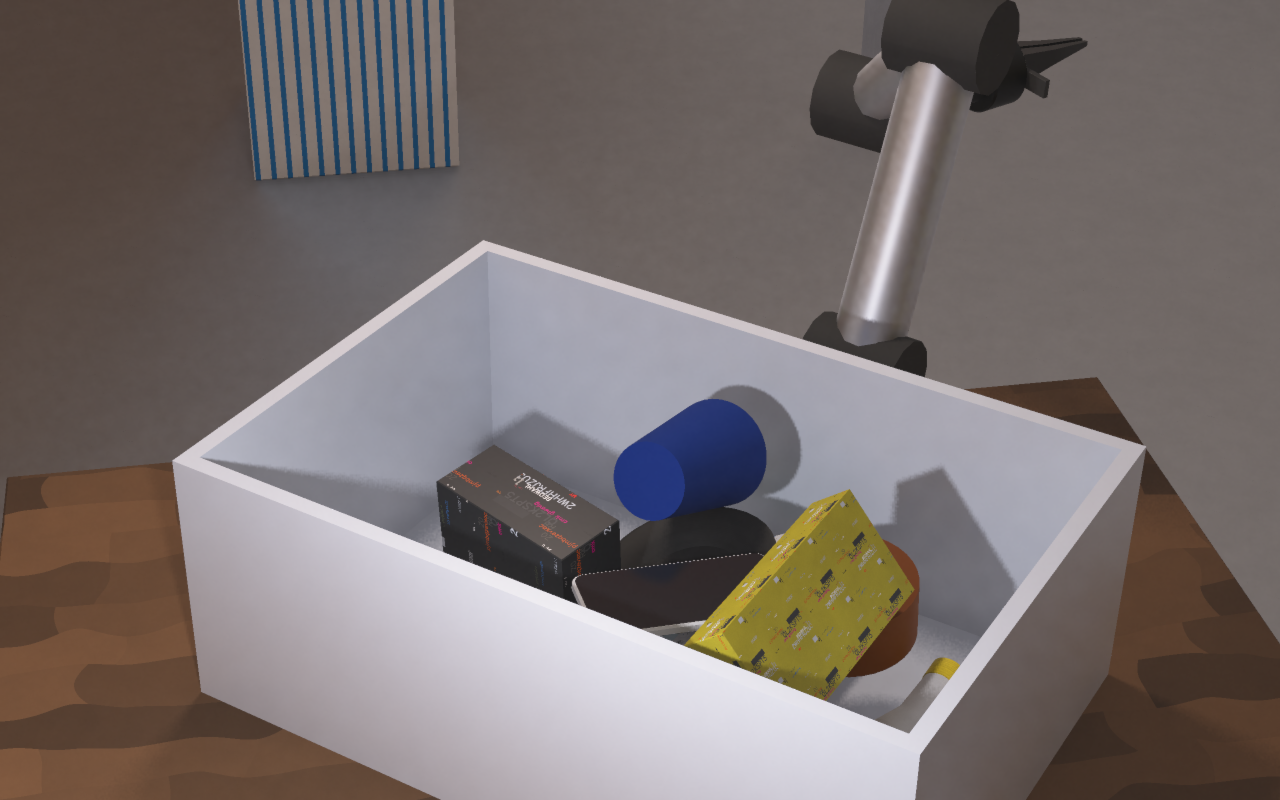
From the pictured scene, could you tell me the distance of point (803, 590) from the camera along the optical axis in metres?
1.491

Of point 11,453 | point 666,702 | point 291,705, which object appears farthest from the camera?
point 11,453

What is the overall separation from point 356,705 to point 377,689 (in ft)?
0.107

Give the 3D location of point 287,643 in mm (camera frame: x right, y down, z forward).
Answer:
(-263, 181, 1612)

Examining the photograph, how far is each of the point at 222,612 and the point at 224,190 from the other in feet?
7.592

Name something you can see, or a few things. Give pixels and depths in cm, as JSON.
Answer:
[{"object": "phone", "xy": [664, 592], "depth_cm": 155.3}, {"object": "box", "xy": [810, 601], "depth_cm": 149.3}]

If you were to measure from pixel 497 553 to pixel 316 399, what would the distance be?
0.649 ft

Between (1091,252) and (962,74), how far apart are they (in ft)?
6.468

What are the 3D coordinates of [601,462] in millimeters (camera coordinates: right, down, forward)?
(-34, 55, 1902)

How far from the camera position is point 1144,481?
6.440 ft

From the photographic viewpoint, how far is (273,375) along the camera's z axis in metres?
3.331

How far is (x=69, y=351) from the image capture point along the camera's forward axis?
3382mm

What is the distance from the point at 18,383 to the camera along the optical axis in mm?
3302

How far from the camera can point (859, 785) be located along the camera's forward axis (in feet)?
4.479

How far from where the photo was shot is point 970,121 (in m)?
4.129

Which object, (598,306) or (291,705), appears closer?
(291,705)

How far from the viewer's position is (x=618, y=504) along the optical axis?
1915 millimetres

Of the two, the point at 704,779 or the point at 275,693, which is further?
the point at 275,693
